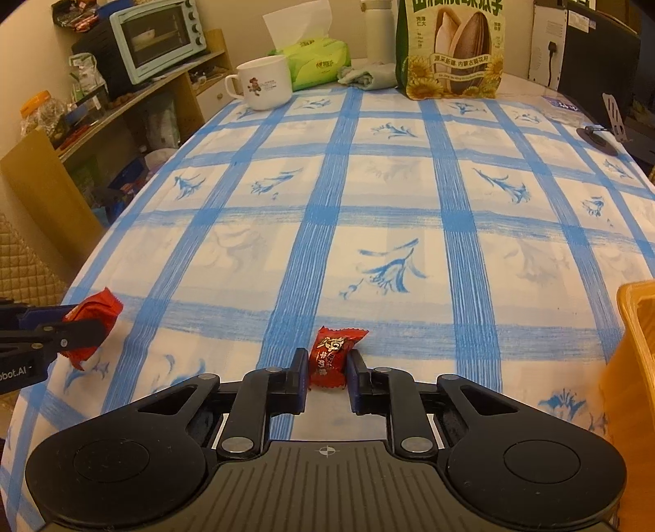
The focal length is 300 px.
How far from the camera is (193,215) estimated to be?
0.934 ft

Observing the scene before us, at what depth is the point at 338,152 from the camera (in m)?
0.317

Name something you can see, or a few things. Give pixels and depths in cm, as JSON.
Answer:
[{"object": "small red candy", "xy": [332, 360], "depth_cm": 13.7}]

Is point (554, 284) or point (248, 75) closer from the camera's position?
point (554, 284)

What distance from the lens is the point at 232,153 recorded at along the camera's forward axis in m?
0.353

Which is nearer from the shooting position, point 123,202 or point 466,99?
point 466,99

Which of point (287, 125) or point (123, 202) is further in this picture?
point (123, 202)

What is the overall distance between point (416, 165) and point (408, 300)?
16.6cm

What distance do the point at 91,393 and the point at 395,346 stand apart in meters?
0.227

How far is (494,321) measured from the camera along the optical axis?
17.5cm

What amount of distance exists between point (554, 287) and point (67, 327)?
0.332m

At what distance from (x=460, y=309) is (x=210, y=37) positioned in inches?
54.14

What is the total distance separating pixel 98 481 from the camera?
36mm

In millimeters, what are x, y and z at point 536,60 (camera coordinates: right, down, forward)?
(732, -777, 659)

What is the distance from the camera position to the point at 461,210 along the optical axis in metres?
0.239

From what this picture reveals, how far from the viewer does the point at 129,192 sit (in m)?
0.799

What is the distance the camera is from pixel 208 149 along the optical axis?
14.76 inches

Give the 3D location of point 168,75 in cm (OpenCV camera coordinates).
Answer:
(-52.4, -69.4, 74.9)
